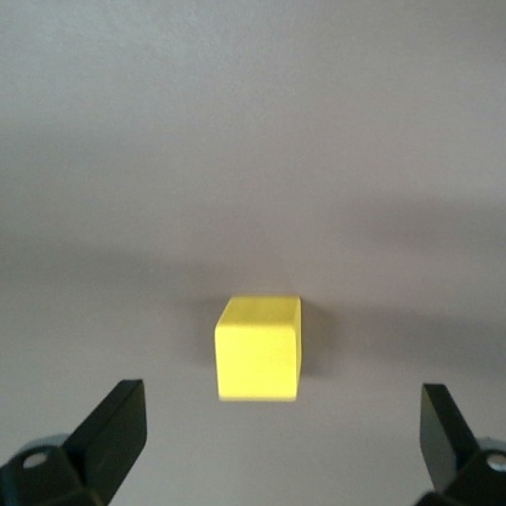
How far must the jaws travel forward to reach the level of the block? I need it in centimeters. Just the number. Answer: 11.7
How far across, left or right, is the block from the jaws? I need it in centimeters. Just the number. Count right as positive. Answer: -2.5
